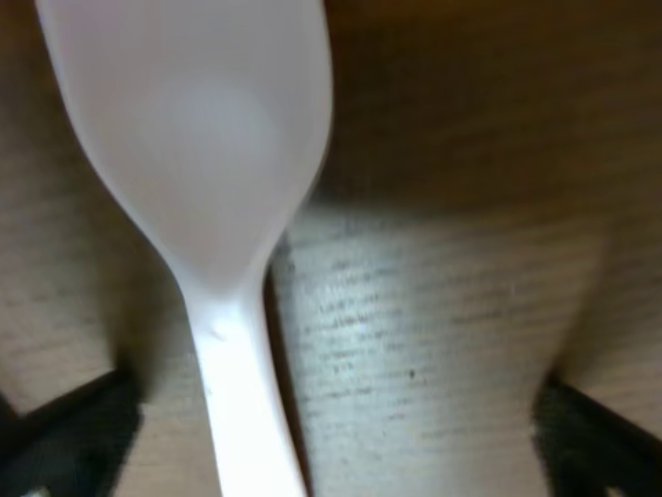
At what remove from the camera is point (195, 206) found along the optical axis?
6.1 cm

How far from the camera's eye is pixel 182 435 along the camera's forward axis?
10.4 centimetres

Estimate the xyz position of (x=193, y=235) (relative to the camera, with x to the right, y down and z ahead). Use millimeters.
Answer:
(-19, -2, 63)

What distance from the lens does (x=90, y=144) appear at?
0.057 meters

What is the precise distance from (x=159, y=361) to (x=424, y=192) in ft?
0.204

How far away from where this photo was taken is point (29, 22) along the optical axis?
0.056m

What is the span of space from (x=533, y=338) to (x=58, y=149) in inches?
3.42

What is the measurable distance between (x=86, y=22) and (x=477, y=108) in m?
0.050

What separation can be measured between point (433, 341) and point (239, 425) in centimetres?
4.4

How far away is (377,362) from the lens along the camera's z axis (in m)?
0.089

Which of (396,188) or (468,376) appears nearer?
(396,188)

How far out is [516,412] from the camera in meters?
0.097

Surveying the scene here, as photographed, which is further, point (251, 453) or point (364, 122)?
point (251, 453)

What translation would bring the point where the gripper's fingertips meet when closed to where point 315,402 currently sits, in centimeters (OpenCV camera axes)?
(-0.4, -0.1, 0.2)

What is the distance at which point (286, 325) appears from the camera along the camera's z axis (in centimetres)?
8.4

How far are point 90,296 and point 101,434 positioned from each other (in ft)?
0.085

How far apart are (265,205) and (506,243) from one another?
1.57 inches

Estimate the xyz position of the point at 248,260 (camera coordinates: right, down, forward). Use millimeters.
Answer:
(-12, 2, 66)

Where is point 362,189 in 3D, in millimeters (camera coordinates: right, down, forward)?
(5, -9, 68)

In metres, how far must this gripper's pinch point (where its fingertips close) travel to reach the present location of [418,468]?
0.033

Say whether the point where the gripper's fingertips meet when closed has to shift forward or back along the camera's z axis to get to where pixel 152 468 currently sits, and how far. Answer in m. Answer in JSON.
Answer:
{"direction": "forward", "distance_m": 0.018}

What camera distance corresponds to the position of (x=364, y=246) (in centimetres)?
7.4

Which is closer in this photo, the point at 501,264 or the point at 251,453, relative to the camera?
the point at 501,264

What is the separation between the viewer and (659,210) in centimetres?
6.9

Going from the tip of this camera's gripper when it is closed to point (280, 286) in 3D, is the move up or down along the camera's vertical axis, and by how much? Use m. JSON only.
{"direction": "up", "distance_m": 0.028}
